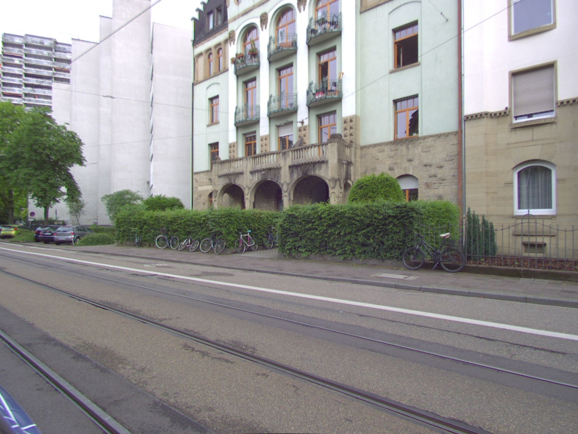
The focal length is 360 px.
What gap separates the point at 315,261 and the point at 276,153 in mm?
9067

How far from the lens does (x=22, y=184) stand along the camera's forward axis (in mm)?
34195

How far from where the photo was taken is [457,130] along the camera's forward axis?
15788 millimetres

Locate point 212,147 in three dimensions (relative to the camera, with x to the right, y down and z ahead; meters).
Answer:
(-5.92, -5.20, 27.85)

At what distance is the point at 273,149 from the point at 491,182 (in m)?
12.3

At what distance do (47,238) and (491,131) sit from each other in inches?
1212

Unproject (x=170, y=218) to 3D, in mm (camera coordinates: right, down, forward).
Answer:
(-6477, 82, 19589)

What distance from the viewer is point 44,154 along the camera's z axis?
3147 cm

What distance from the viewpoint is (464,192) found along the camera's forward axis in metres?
15.5

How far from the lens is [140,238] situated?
863 inches

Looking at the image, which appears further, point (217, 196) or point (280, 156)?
point (217, 196)

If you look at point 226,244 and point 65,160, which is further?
point 65,160

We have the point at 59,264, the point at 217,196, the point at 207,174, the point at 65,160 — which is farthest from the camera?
the point at 65,160

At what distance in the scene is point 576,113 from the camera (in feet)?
43.4

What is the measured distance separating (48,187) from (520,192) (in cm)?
3612

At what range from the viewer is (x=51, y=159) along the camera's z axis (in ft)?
109

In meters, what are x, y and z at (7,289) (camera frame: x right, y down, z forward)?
(-6.22, 1.55, 7.89)

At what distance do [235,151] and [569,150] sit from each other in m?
18.0

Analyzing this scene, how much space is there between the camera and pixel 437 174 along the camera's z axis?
16.3m

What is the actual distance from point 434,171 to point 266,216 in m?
8.22

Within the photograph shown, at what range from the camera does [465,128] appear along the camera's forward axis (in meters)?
15.4

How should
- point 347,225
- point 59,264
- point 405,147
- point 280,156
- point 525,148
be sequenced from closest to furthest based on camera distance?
point 347,225, point 59,264, point 525,148, point 405,147, point 280,156
